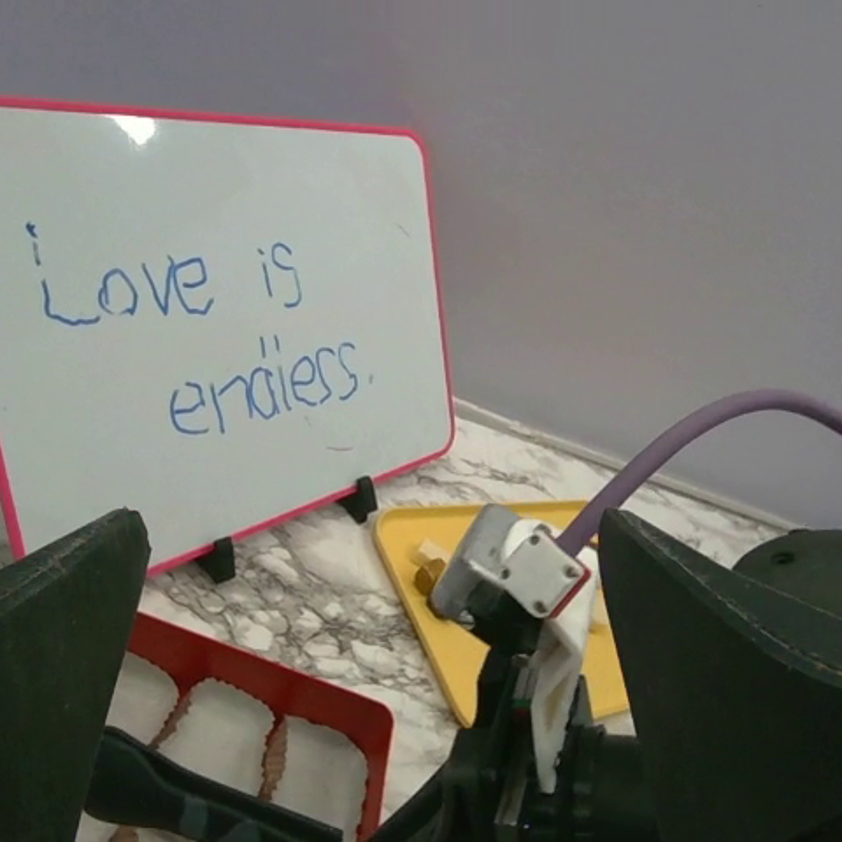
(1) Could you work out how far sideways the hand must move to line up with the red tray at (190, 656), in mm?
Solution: 123mm left, more or less.
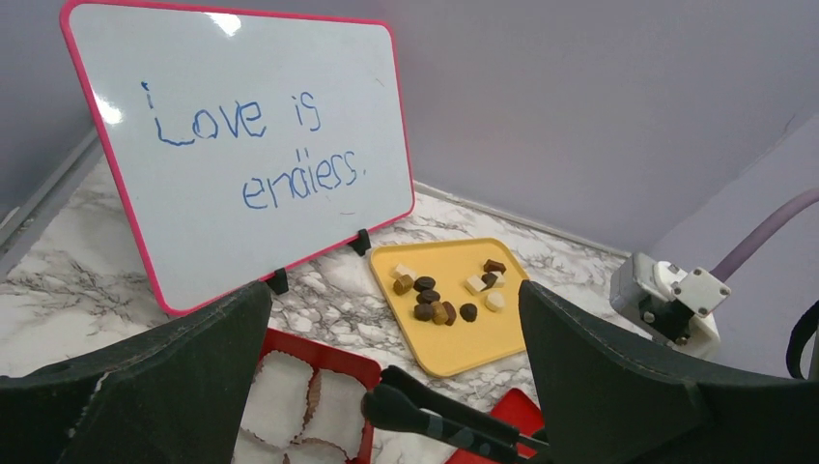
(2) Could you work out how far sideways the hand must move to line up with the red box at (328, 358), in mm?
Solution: 83mm left, more or less.
